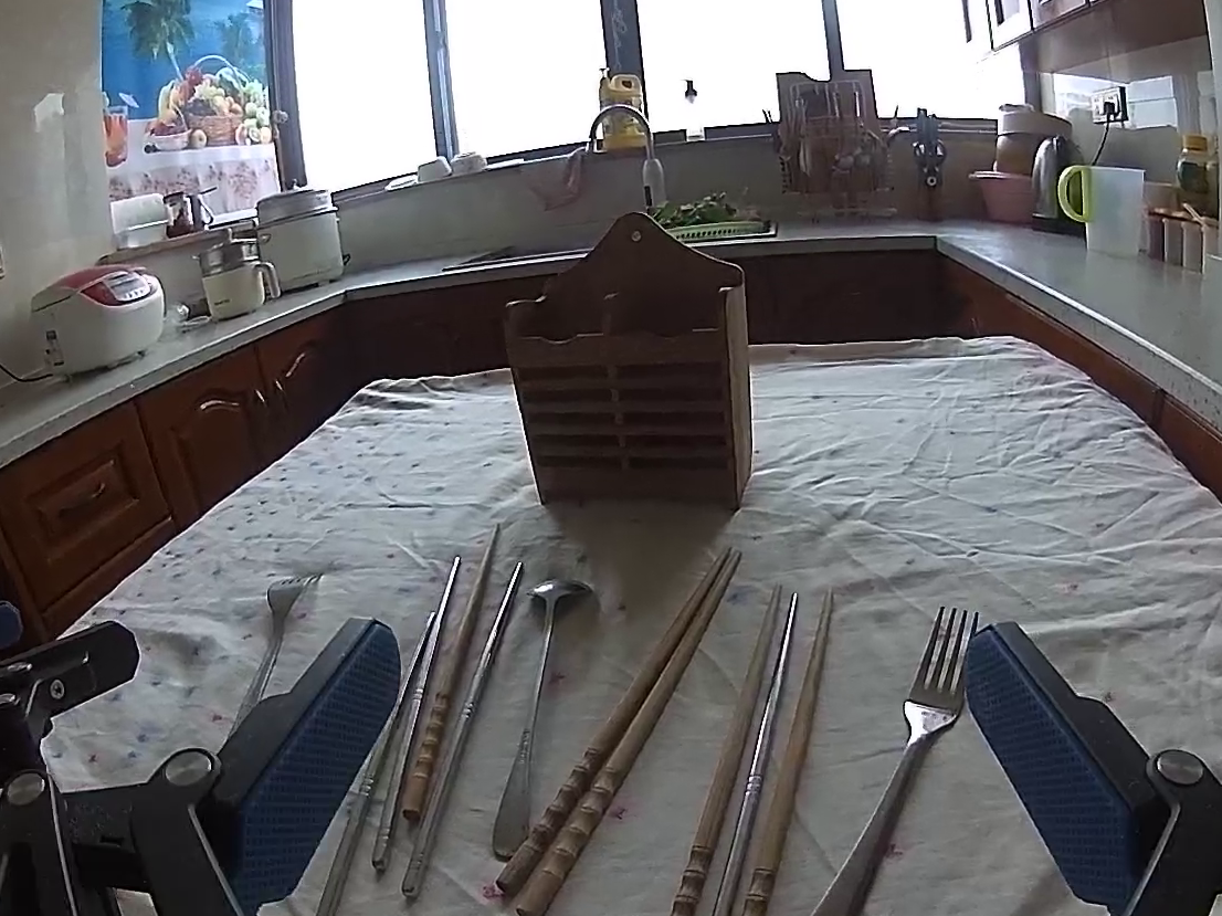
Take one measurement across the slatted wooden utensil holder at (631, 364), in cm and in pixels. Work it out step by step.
Real span ≈ 19.2 cm
Opposite edges: (621, 218), (632, 499)
Span in the image = √((632 − 621)² + (499 − 218)²) = 281 px
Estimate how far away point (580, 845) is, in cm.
20.3
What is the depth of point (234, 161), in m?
1.89
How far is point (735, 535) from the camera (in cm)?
40.2
